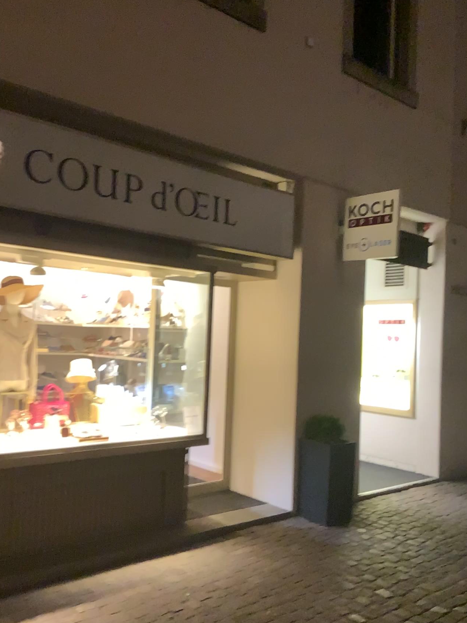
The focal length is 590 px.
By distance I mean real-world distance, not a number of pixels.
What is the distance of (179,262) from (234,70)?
1.62 m

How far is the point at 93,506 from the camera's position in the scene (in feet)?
14.5

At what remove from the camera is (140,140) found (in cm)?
437

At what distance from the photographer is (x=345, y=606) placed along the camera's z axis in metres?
3.63

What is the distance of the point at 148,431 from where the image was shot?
4554mm

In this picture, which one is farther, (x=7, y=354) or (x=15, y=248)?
(x=7, y=354)

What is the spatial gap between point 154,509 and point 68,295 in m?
1.88

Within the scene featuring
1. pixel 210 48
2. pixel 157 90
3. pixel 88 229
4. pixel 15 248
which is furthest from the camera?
pixel 210 48

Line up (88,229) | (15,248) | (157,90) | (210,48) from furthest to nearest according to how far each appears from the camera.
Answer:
(210,48) > (157,90) > (88,229) > (15,248)

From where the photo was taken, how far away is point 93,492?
4391 millimetres

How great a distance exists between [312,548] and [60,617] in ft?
6.51

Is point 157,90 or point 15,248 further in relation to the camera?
point 157,90

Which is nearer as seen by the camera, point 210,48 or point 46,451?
point 46,451

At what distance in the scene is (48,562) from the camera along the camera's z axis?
154 inches

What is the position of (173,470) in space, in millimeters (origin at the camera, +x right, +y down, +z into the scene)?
(-480, 1281, 4756)

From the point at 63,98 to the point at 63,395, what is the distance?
7.43ft

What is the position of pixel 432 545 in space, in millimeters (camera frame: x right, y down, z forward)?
(1569, 1850, 4679)

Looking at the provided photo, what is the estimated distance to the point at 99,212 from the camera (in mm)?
4149

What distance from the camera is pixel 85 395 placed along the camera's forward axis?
487 cm

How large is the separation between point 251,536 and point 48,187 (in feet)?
9.91

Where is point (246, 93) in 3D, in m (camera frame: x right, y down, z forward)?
(0.10, -1.79, 4.90)

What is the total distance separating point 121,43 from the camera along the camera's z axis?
418 centimetres

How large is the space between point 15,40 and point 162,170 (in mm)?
1313
